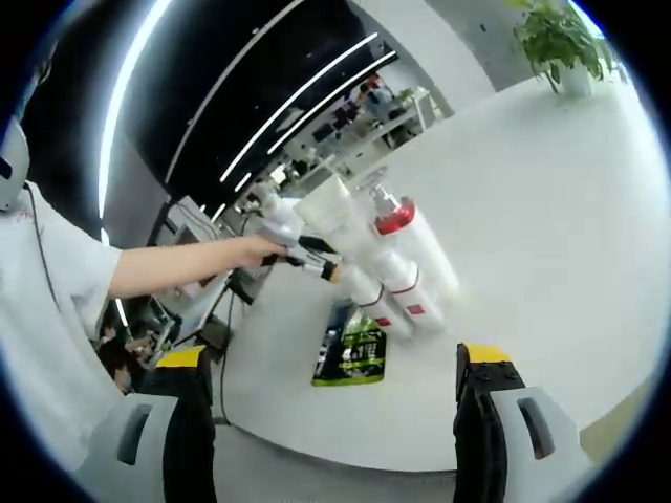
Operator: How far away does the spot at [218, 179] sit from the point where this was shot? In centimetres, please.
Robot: 419.1
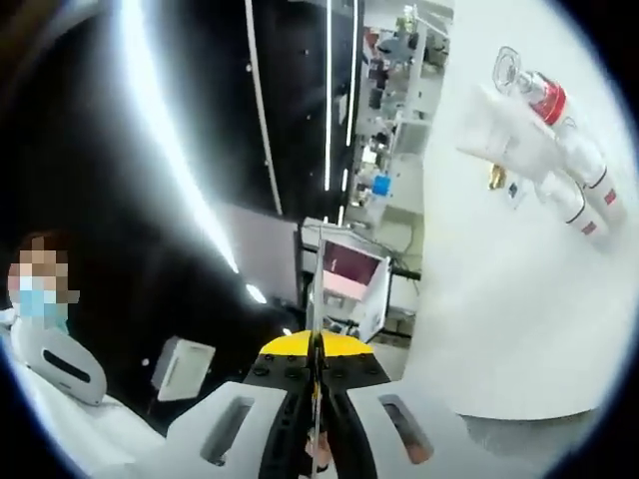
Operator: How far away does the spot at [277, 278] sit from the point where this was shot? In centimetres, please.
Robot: 92.9
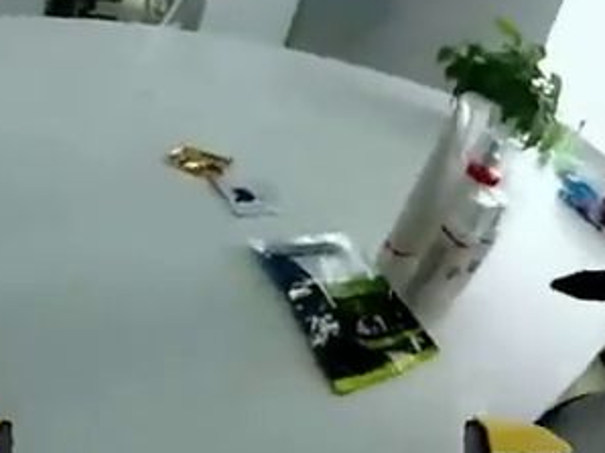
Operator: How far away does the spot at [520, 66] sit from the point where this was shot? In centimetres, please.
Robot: 95.2
